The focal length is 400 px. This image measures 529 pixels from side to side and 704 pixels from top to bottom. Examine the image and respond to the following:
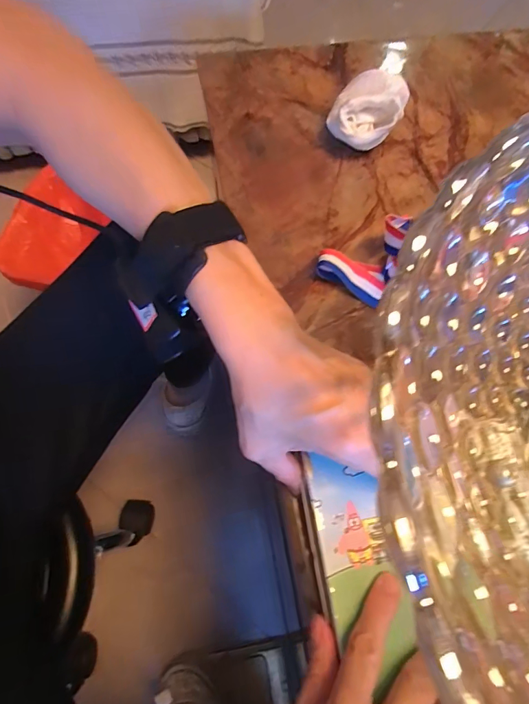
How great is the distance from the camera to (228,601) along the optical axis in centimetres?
61.5

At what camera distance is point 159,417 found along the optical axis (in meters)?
0.685

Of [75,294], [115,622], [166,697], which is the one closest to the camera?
[75,294]

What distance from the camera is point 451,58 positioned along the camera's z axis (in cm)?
49.4

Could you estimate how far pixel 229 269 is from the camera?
0.682 feet

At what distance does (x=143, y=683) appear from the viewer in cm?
54.6

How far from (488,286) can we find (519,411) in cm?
6.1

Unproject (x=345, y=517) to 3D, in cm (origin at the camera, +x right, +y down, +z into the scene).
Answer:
(4.8, 9.9, 23.8)

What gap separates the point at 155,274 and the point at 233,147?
0.862ft

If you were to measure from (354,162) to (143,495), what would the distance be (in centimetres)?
58.4

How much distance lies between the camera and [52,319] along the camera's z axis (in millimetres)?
357

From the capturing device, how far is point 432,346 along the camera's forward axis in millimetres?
158

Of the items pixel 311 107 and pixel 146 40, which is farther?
pixel 146 40

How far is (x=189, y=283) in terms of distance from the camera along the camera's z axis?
208 millimetres

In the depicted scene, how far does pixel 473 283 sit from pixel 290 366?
3.63 inches

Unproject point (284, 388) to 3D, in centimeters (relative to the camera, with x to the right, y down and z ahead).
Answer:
(1.1, 1.9, 20.6)

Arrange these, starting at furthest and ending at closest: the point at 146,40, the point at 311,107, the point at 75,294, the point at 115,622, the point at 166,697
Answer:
the point at 146,40, the point at 115,622, the point at 166,697, the point at 311,107, the point at 75,294

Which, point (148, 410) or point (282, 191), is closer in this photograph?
point (282, 191)

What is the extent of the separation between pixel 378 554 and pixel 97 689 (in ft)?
1.758

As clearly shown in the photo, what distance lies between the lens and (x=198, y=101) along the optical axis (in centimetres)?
82.2

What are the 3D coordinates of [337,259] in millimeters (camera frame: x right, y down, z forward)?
(62, -78, 335)

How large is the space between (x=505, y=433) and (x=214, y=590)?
0.586m

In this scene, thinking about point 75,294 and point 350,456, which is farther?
point 75,294
